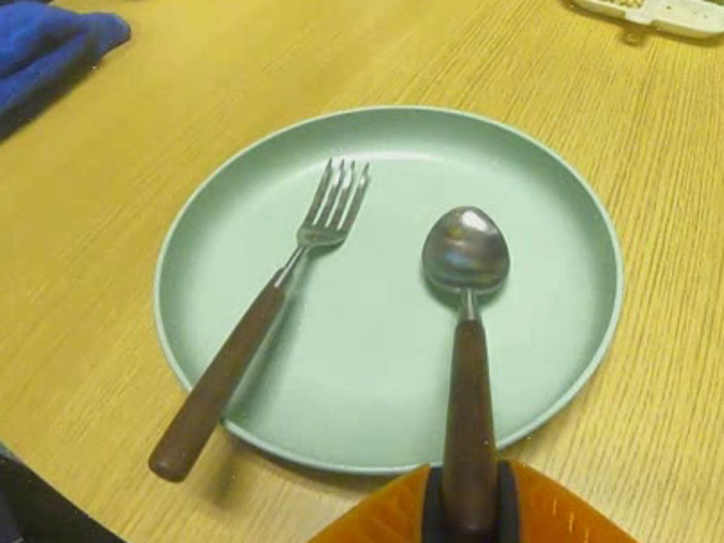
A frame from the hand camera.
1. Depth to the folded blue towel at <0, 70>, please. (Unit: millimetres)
356 mm.
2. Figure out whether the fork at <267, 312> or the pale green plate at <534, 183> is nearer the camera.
The fork.
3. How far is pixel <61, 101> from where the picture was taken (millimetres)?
416 mm.
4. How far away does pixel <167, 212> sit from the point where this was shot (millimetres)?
317 mm.
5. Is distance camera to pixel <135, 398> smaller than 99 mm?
No.
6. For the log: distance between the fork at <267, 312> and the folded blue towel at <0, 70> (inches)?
12.9 in.
